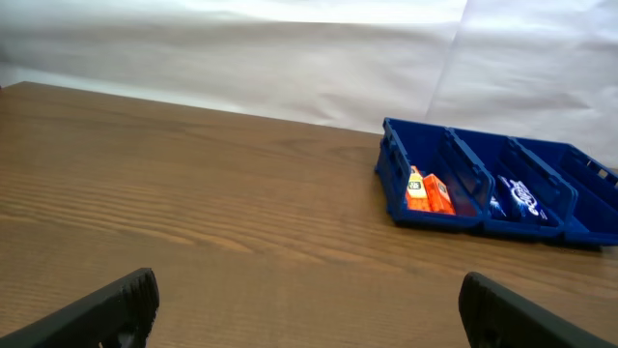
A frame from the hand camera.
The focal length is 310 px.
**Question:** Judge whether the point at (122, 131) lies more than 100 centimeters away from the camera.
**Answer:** no

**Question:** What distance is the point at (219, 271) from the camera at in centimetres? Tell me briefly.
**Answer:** I'd estimate 29.7 centimeters.

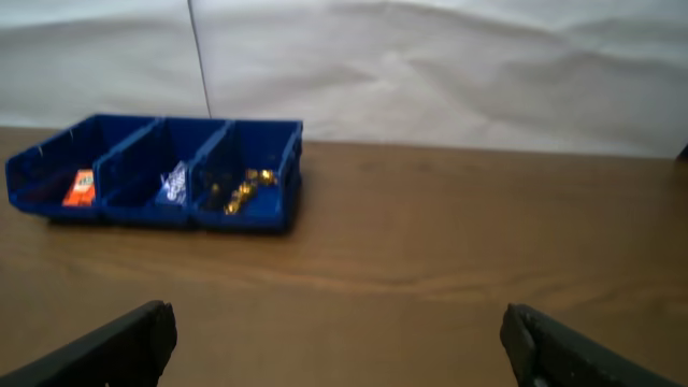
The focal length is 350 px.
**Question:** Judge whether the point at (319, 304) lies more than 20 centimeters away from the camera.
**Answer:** yes

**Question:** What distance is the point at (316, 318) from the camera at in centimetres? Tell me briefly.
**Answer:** I'd estimate 30.3 centimeters.

